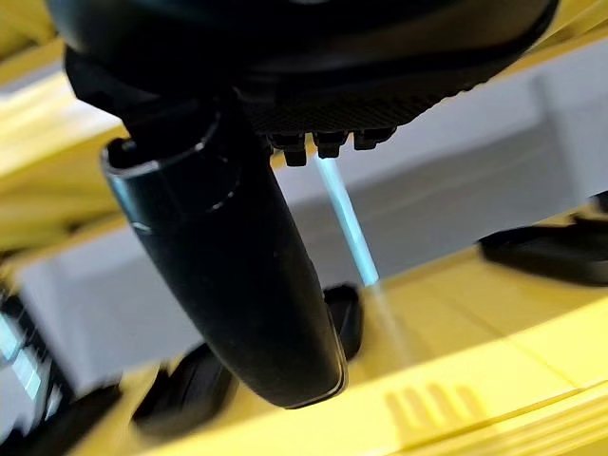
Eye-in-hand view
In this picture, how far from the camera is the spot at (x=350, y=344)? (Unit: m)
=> 0.420 m
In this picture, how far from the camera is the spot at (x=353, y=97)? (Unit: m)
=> 0.062 m
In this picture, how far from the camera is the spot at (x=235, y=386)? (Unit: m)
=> 0.449 m
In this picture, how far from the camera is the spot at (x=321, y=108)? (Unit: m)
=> 0.066 m
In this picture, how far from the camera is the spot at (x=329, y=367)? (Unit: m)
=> 0.099 m
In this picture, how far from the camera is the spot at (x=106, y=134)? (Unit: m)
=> 0.254 m
